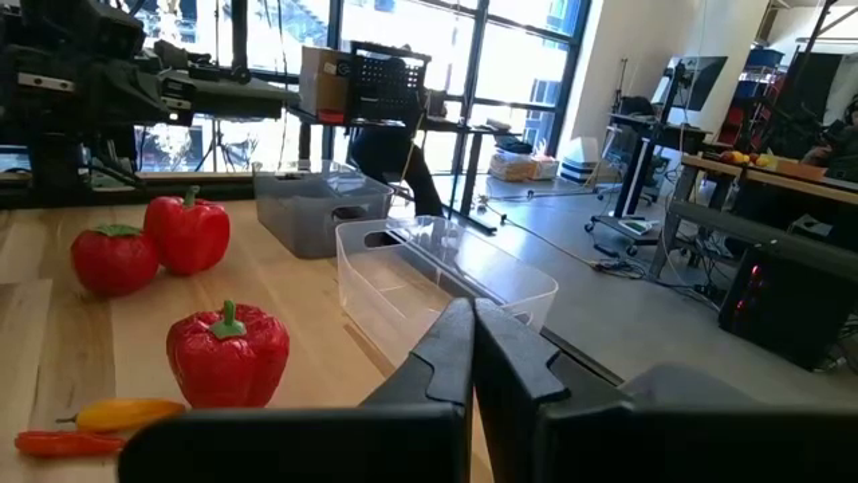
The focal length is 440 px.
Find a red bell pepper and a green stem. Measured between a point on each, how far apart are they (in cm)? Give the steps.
Red bell pepper: at (114, 255), depth ≈ 38.1 cm
Green stem: at (228, 328), depth ≈ 27.3 cm
Offset across the image ≈ 16.0 cm
Depth offset = 38.1 − 27.3 = 10.8 cm
Straight-line distance = √(offset across the image² + depth offset²) = √(16.0² + 10.8²) = 19.3 cm
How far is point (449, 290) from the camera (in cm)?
51.0
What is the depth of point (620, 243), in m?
3.648
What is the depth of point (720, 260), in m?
3.150
